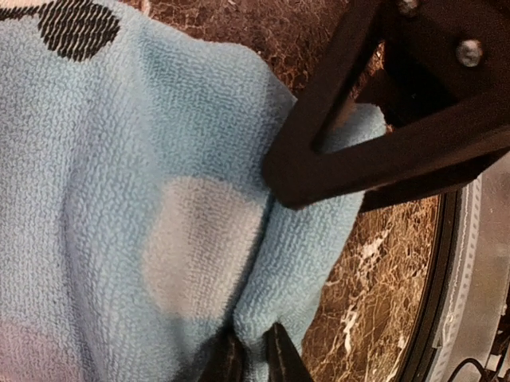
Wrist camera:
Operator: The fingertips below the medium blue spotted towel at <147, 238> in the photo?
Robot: yes
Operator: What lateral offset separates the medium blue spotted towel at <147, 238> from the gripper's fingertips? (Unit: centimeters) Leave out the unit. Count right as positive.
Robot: -2.9
